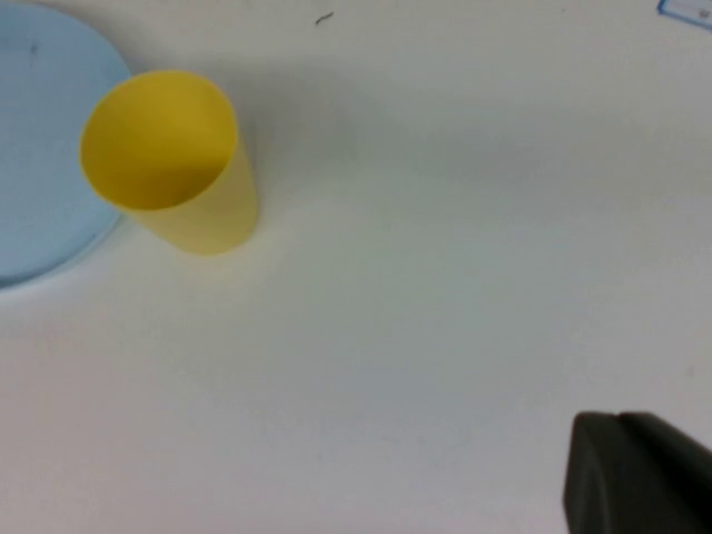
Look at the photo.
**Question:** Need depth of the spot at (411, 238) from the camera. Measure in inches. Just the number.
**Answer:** 15.2

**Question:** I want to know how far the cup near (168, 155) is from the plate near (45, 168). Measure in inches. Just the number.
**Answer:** 3.8

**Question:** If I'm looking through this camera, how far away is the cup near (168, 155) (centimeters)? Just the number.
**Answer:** 37.8

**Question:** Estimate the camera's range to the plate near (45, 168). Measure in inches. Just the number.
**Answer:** 16.5

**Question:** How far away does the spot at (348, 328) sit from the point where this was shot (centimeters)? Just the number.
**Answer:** 37.4

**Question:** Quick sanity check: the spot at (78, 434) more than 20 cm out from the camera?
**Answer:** Yes.

